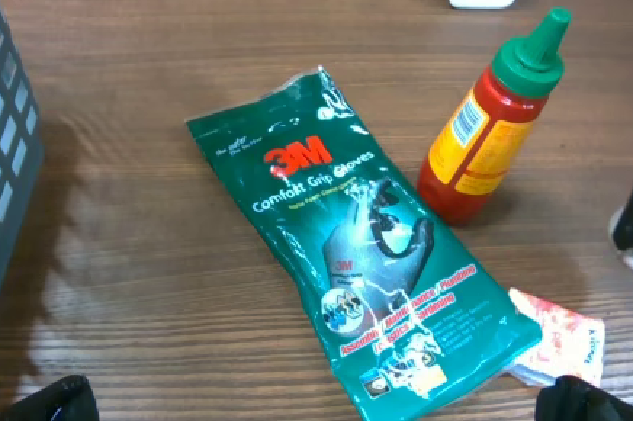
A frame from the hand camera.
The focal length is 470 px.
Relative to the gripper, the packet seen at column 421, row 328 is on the right.
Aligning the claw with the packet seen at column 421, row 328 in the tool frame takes 65 millimeters right and 126 millimeters down.
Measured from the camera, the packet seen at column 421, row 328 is 318 millimeters away.
